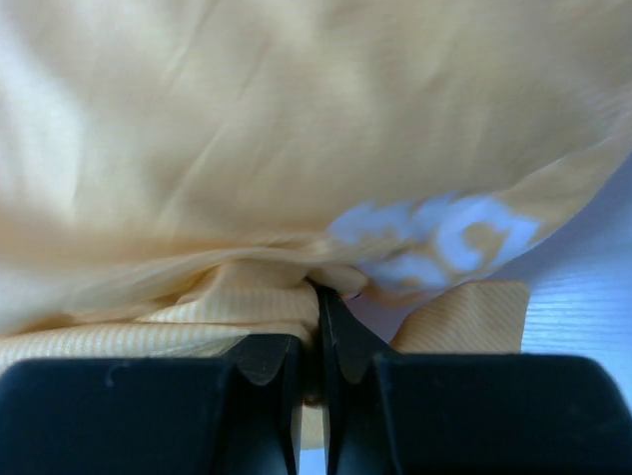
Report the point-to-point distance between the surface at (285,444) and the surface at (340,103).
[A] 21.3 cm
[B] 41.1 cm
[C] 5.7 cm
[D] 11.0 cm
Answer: D
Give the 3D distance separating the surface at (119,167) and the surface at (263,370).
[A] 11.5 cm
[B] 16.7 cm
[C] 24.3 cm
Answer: A
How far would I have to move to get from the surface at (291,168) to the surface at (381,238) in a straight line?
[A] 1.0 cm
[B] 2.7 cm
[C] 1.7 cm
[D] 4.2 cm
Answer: D
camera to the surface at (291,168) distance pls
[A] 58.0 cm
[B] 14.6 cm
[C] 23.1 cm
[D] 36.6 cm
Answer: B
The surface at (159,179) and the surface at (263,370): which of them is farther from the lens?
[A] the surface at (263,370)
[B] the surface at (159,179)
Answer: B
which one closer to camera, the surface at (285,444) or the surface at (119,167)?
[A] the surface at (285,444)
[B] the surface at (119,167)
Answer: A
